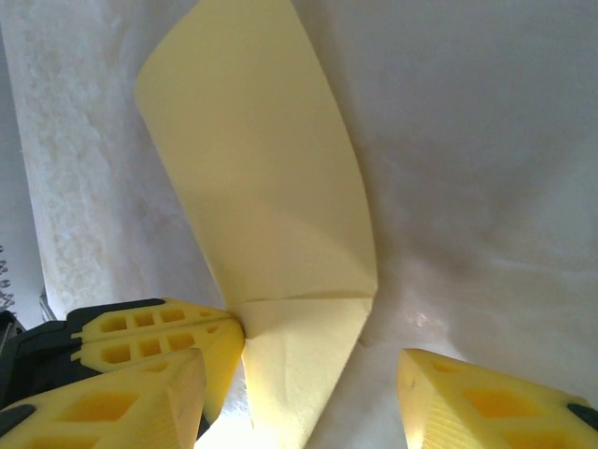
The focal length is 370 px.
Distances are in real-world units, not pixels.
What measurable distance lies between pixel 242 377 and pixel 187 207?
0.09 meters

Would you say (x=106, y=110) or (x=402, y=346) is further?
(x=106, y=110)

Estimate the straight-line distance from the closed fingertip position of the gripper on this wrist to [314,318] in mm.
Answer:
40

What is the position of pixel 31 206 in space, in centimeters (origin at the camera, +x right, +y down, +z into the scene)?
(-40.0, -3.3, 54.4)

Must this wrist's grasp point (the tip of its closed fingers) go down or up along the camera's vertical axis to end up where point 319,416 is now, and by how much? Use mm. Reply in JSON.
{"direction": "down", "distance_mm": 37}

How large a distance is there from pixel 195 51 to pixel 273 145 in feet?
0.19

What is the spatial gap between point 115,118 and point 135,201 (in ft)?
0.18

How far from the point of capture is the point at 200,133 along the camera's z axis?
0.16 meters

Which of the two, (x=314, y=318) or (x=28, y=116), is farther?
(x=28, y=116)

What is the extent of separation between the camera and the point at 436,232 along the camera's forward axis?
96 millimetres

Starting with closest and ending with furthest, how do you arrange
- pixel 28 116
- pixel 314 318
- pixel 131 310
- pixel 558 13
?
pixel 558 13, pixel 314 318, pixel 131 310, pixel 28 116

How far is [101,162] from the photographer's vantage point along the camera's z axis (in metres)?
0.27

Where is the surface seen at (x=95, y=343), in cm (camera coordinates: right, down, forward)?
(-7.8, 4.4, 14.0)

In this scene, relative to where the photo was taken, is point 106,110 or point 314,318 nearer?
point 314,318

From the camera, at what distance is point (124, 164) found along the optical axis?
9.32 inches

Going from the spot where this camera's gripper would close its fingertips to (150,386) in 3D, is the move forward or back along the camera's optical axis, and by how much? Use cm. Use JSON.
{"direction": "back", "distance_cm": 2.3}

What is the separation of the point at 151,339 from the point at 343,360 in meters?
0.08

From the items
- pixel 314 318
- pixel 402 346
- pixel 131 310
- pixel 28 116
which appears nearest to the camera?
pixel 402 346

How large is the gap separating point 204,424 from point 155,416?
89mm

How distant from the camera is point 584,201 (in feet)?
0.24

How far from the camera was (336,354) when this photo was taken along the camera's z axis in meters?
0.13

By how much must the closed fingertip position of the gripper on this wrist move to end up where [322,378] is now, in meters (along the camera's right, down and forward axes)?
(0.008, 0.020, 0.042)

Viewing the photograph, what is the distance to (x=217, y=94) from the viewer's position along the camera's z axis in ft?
0.48

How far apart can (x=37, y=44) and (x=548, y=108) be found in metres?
0.41

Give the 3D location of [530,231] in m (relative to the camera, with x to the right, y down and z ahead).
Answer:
(0.051, 0.001, 0.080)

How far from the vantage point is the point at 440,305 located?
0.10 m

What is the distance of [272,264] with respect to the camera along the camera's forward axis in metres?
0.14
